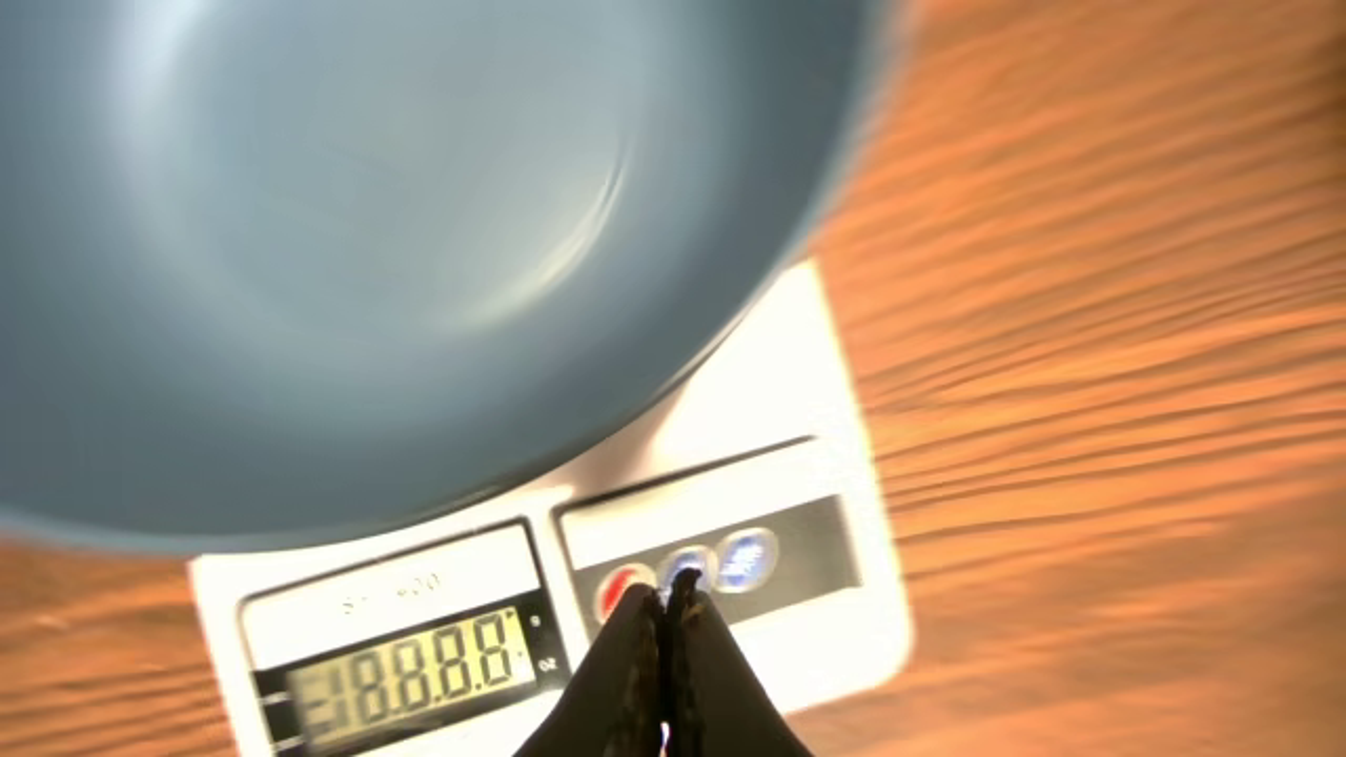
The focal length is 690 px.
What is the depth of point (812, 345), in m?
0.160
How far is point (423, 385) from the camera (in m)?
0.128
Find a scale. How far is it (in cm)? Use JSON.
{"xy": [400, 640], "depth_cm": 15.0}
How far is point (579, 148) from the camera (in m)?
0.137
